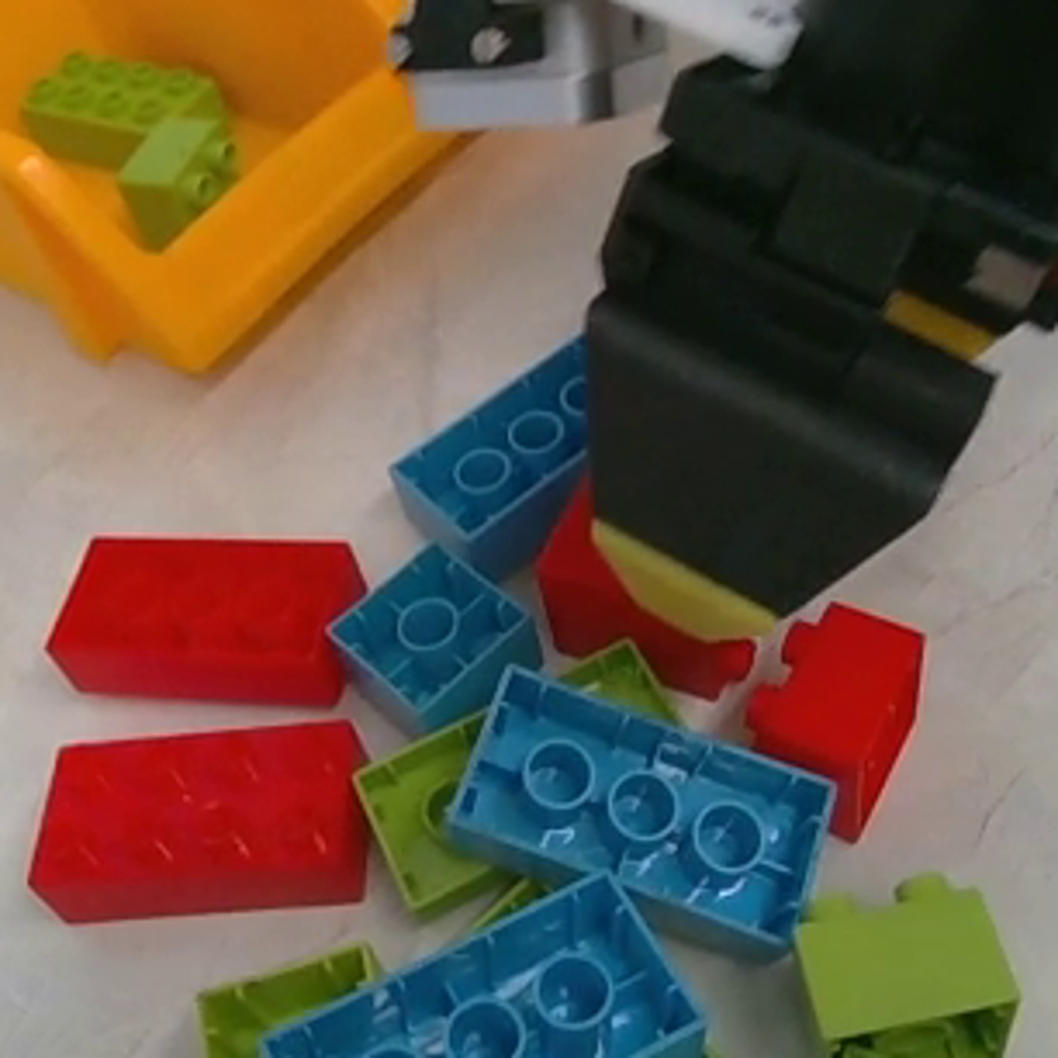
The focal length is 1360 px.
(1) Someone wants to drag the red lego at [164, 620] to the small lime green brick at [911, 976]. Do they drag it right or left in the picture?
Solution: Right
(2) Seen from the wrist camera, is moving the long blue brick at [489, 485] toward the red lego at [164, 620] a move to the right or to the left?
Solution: Left
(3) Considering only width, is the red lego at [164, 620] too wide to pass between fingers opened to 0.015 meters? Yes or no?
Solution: Yes
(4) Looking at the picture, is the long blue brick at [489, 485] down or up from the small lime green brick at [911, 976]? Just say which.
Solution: Up
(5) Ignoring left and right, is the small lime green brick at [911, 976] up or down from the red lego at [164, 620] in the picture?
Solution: Down
